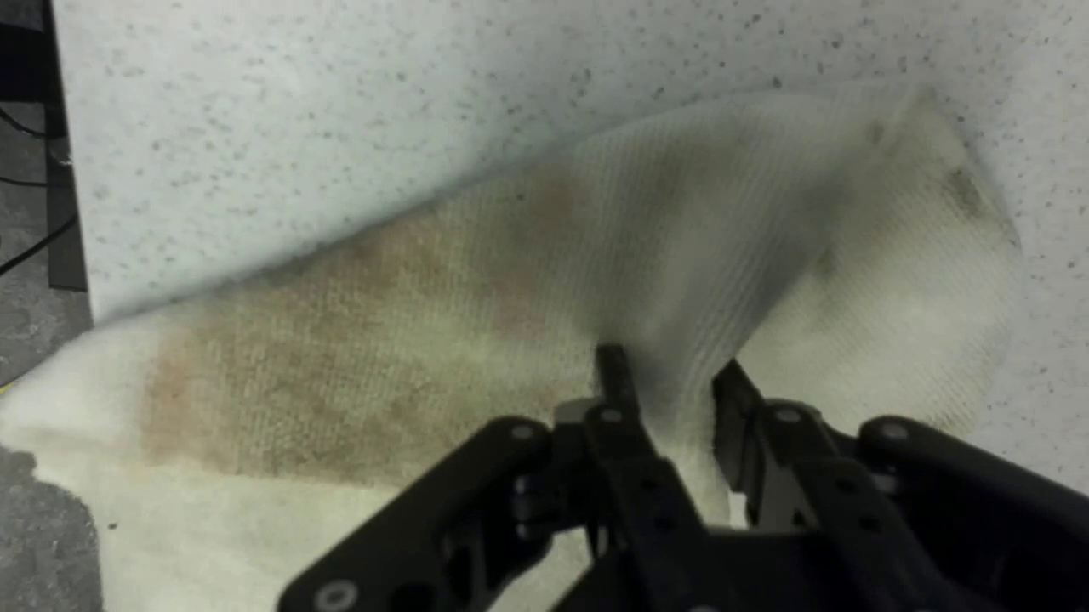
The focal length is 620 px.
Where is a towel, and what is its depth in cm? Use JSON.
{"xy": [365, 374], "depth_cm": 15.5}
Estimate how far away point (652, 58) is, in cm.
15.4
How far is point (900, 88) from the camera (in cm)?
16.1
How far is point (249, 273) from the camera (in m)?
0.150
